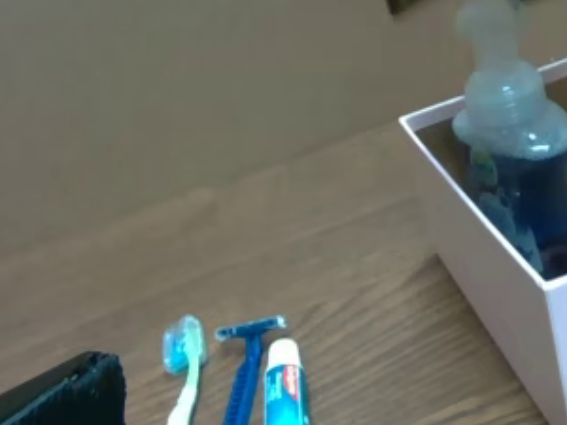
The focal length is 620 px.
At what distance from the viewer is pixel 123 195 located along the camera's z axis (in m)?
0.643

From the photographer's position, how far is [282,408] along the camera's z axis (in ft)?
1.040

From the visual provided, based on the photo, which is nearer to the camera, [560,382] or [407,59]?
[560,382]

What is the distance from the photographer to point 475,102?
283mm

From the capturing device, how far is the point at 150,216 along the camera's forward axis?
62.6cm

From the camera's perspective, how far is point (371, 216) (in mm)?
480

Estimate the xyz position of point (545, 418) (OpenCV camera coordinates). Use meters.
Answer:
(0.121, 0.097, 0.274)

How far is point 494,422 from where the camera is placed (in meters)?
0.285

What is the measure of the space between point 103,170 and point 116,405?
21.58 inches

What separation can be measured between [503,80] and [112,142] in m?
0.431

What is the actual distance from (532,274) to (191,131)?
1.487ft

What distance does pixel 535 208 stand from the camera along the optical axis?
277mm

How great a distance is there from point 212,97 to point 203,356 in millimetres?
278

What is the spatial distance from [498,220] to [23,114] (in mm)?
456

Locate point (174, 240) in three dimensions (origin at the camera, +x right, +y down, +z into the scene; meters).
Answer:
(-0.090, 0.023, 0.565)

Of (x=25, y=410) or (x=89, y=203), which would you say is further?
(x=89, y=203)

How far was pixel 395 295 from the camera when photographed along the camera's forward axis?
38.9 centimetres

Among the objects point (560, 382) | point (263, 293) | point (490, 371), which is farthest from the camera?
point (263, 293)

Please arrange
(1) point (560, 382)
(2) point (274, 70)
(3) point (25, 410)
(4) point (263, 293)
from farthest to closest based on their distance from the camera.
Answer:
(2) point (274, 70), (4) point (263, 293), (1) point (560, 382), (3) point (25, 410)

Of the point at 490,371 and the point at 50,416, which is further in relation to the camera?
the point at 490,371

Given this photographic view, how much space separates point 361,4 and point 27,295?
0.386 meters

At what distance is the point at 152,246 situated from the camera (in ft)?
1.867

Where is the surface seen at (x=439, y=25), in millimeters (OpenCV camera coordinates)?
(151, -184, 577)
